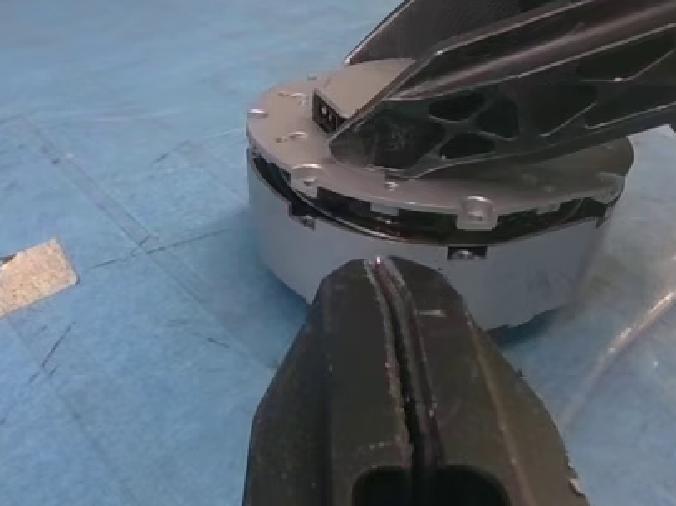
Q1. Tell me how far into the scene the squat silver cup located at (439, 246) sits, measured from the camera. (Unit: centimeters) Round it. Digits only.
A1. 13

Q2. From the camera's point of view, how much farther is the spot at (665, 332) than the spot at (651, 123)? (Unit: centimeters) Round it. Digits only.
A2. 4

Q3. How far from the camera would you say the spot at (180, 103) is? (Unit: centimeters) Round it. Digits only.
A3. 26

Q4. Distance of the spot at (132, 488) from the lens? (Unit: centimeters) Round it. Digits only.
A4. 12

Q5. How far away does the spot at (288, 359) sit from the point where this was shot? (Unit: centimeters) Round it. Digits only.
A5. 8

Q6. Quick one: depth of the spot at (296, 213)? (Unit: centimeters) Round it. Digits only.
A6. 14

Q7. Give me the direct distance from the squat silver cup located at (439, 246) to the spot at (65, 412). (Unit: centimeters) Round it. Digits only.
A7. 9

Q8. Is the spot at (65, 412) nearer than 10 centimeters to the camera or not? Write 1 for yes and 0 for no.
A8. 0

